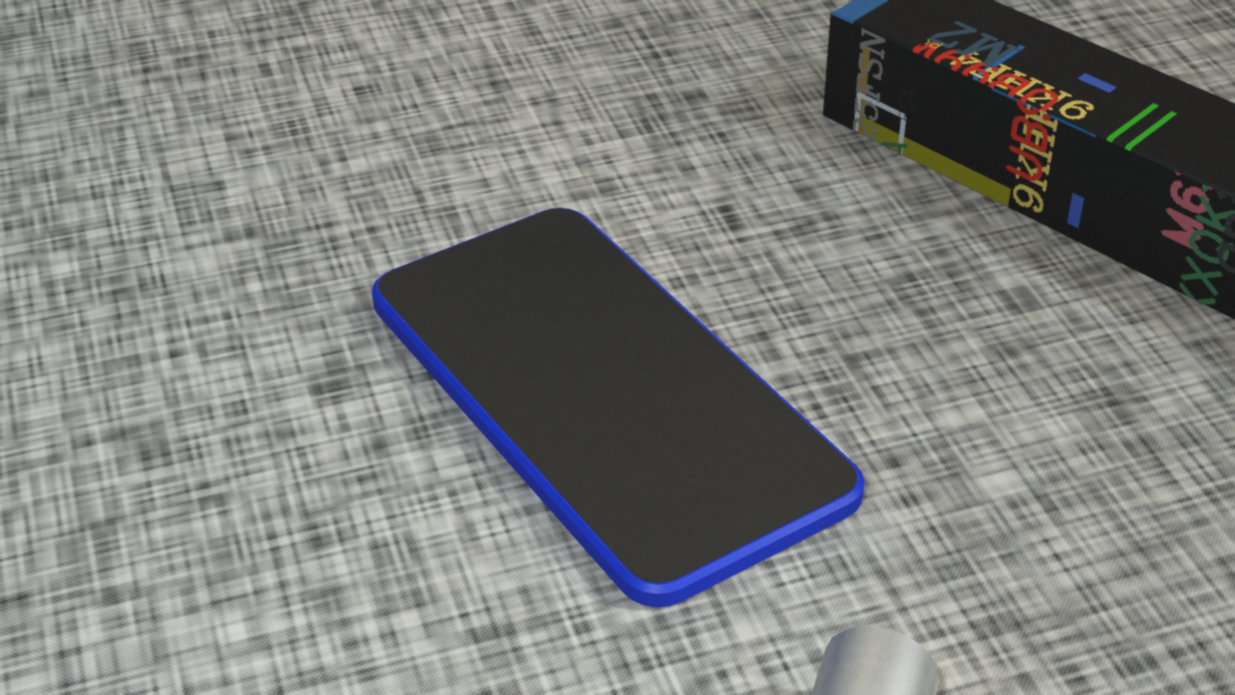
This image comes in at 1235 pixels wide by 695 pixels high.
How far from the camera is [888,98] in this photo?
603 millimetres

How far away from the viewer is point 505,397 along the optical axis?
1.677 feet

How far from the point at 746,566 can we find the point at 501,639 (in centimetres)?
6.4

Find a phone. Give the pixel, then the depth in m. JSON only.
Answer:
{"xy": [617, 405], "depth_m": 0.508}

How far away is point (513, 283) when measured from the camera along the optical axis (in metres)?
0.549

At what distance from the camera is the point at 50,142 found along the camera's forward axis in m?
0.620

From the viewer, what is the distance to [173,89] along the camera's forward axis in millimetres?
644

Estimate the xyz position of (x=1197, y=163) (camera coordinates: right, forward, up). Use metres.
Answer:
(0.166, 0.537, 0.053)

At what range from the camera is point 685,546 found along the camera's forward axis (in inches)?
18.44

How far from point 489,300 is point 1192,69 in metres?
0.272

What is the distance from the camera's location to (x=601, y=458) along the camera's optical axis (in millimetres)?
493

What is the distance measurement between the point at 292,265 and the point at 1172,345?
0.856 feet

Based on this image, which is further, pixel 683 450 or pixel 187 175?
pixel 187 175

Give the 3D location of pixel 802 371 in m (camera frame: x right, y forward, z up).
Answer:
(0.052, 0.531, -0.007)

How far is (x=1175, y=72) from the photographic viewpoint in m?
0.648

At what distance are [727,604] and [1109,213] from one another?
0.185m

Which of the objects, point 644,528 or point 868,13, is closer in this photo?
point 644,528
